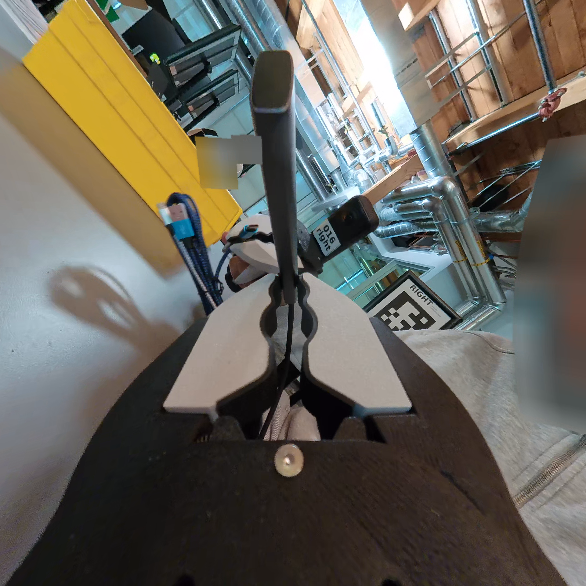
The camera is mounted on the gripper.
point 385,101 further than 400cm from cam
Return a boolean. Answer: false
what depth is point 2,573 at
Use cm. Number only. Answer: 6.3
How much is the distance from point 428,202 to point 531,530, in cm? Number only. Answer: 300.4
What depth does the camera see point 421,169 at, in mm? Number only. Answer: 2947
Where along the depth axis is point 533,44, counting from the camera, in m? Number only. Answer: 1.969
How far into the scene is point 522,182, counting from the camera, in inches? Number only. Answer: 105.0
